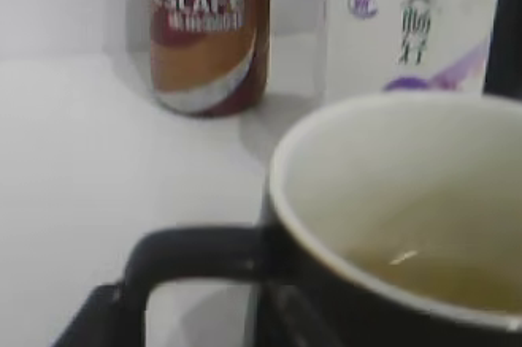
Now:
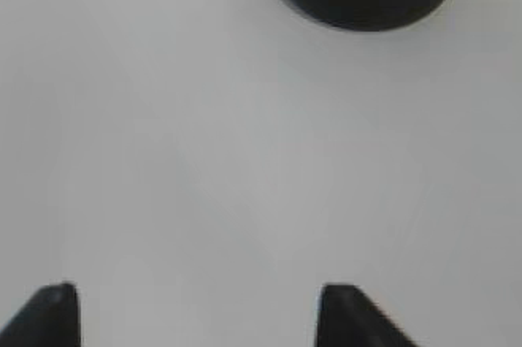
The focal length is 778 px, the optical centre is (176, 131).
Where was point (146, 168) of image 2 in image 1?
out of view
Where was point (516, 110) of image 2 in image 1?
out of view
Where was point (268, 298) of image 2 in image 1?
out of view
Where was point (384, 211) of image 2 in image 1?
out of view
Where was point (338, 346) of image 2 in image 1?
on the gripper
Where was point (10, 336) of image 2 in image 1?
on the gripper
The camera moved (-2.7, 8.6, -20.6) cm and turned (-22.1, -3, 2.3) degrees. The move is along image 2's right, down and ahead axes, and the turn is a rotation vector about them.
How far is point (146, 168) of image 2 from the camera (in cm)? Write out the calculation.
Same point in image 1: out of view, so can't triangulate
Estimated depth ≈ 34.7 cm
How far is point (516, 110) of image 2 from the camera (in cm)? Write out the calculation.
Same point in image 1: out of view, so can't triangulate
Estimated depth ≈ 35.1 cm
